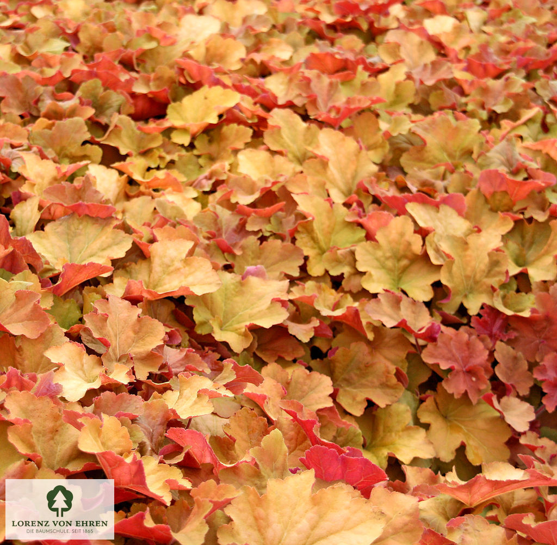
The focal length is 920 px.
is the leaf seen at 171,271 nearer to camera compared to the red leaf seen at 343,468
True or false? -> False.
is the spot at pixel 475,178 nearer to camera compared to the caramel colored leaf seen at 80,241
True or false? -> False.
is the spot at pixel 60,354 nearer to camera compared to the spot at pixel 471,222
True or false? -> True.
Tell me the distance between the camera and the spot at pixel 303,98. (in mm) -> 1025
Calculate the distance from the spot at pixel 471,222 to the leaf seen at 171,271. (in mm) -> 310
